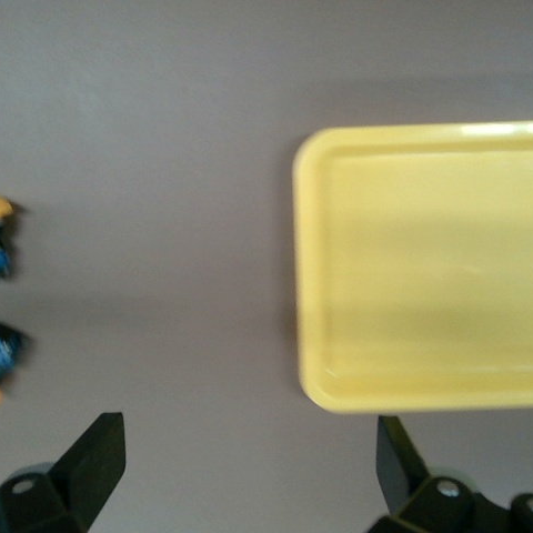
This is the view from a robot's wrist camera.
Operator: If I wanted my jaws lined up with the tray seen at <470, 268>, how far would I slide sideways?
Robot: right: 0.191 metres
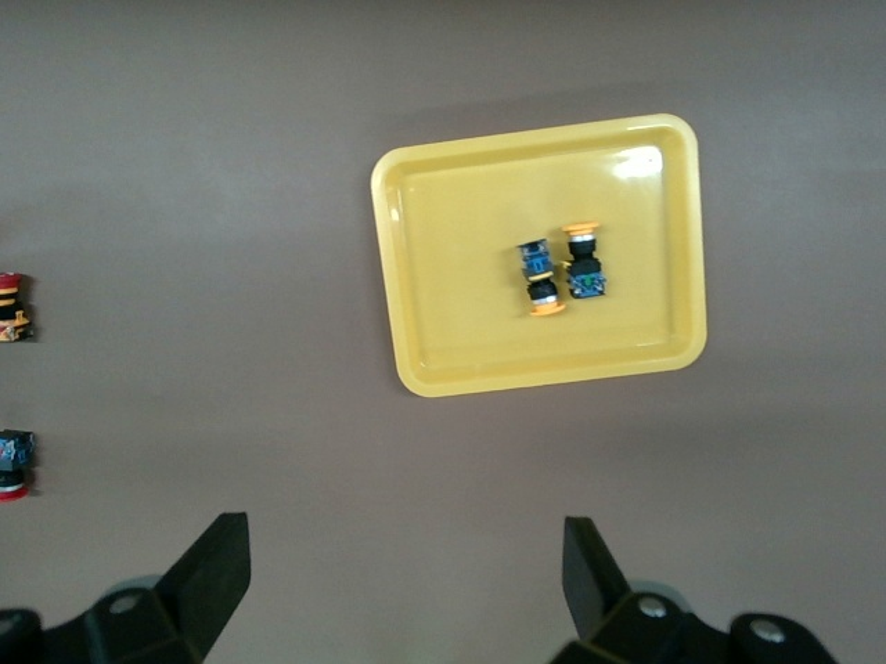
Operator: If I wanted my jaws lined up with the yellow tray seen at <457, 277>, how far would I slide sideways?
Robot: right: 0.027 metres
